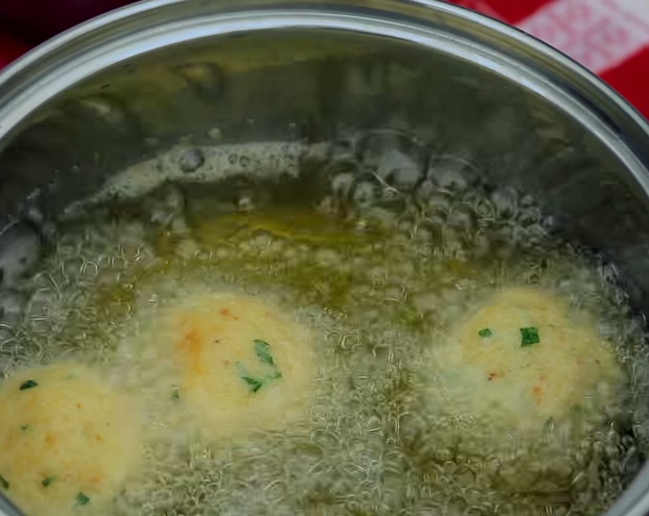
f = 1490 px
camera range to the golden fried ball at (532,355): 38.0 centimetres
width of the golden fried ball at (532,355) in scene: 4.4 centimetres
